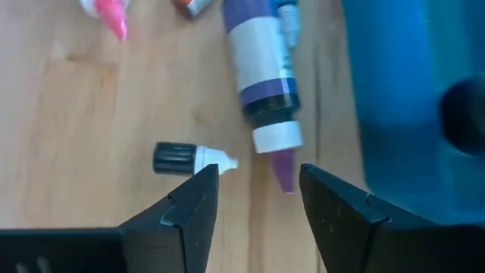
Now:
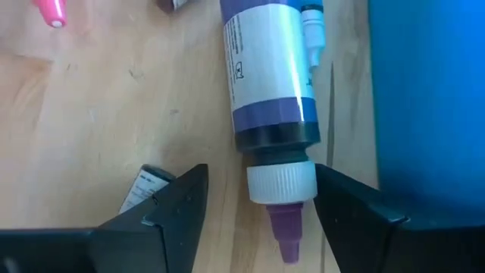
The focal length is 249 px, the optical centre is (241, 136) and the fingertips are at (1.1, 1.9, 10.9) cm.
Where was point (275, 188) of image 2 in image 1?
[272, 141]
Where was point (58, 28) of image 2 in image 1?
[123, 40]
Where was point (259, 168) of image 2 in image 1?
[260, 129]
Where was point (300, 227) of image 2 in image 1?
[293, 164]
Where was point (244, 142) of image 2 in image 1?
[248, 112]
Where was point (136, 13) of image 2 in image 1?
[168, 23]
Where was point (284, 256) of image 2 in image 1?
[283, 188]
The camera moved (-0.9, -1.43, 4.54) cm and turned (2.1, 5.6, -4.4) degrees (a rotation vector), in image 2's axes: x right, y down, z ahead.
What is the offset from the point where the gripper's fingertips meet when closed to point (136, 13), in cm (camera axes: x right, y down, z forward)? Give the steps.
In image 1: (168, 23)
Lens distortion: small
With the camera's turn undone = (168, 23) rotated by (-2.1, -5.6, 4.4) degrees = (151, 24)
Parallax in x = 151 - 136 = 15 px
Pixels from centre = 151 - 241 = -90 px
Depth = (focal length * move right - pixels from centre * move ahead) / parallax = (249 * (-0.9) - (-90) * 4.54) / 15 = (-224.1 - (-408.6)) / 15 = 184.5 / 15 = 12.3 cm
Right of the camera ≈ -5.3 cm
Down from the camera ≈ -6.2 cm
Offset = (right, down, depth) - fingertips = (-5.3, -6.2, 12.3) - (1.1, 1.9, 10.9) = (-6.4, -8.1, 1.4) cm
Between the fingers? no
